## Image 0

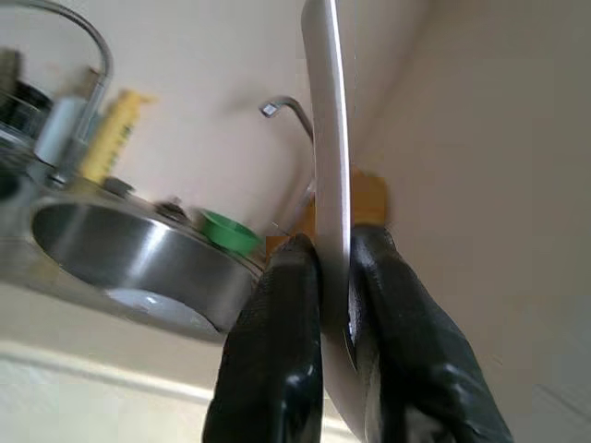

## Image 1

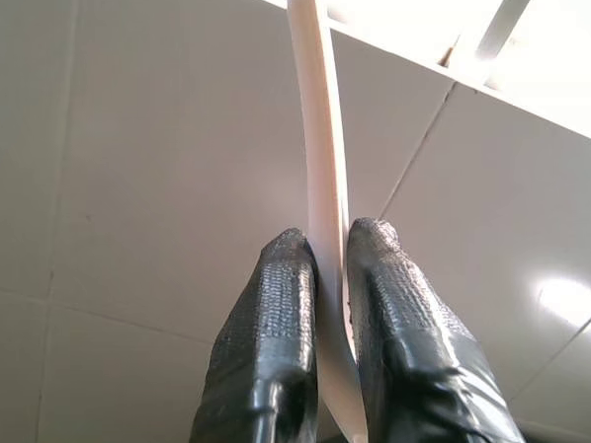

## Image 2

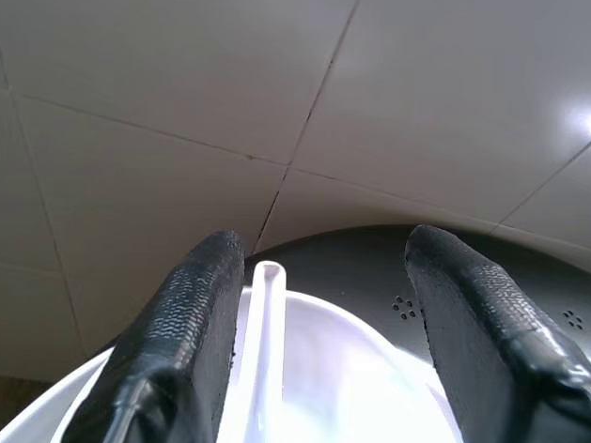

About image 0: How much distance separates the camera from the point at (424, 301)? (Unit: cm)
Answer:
6.6 cm
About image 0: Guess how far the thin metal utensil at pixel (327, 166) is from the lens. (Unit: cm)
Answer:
8.1 cm
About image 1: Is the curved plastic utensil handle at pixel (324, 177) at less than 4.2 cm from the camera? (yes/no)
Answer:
no
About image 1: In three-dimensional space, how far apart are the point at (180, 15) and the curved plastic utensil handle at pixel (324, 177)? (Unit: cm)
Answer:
17.5 cm
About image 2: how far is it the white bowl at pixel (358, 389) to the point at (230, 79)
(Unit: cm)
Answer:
20.0 cm
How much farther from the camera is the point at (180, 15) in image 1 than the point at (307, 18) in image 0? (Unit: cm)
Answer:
13.1 cm
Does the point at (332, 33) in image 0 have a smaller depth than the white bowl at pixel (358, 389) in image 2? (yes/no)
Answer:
yes
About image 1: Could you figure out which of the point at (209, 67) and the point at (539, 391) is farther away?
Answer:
the point at (539, 391)
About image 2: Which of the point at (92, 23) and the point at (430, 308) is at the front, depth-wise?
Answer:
the point at (430, 308)
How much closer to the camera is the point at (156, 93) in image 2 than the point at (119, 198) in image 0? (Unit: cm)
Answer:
52.4 cm
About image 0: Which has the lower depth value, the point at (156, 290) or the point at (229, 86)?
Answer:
the point at (156, 290)
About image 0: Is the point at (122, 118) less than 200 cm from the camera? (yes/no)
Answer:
yes
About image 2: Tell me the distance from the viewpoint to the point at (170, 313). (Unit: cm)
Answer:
6.3 cm
